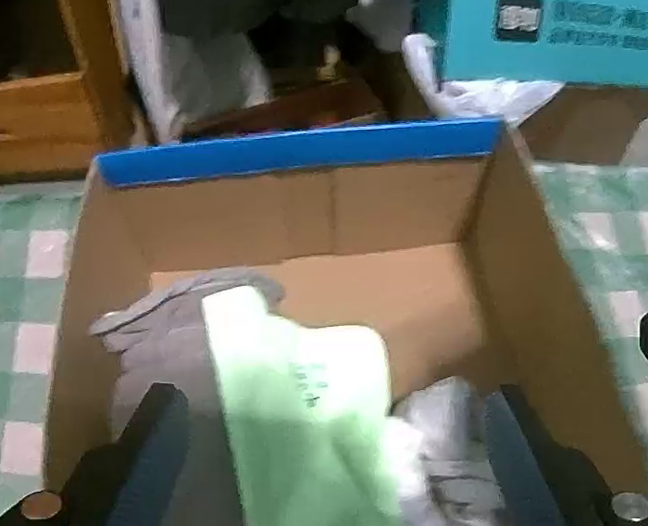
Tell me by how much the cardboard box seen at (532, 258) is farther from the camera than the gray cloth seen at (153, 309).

4.0 cm.

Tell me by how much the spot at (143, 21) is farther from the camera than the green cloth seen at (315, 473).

36.9 cm.

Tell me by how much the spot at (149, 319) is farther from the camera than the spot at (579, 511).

15.7 cm.

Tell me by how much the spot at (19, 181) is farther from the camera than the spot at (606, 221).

47.9 cm.

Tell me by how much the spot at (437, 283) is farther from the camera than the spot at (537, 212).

10.2 cm.

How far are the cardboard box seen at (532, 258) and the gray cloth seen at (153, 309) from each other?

18.2 cm.

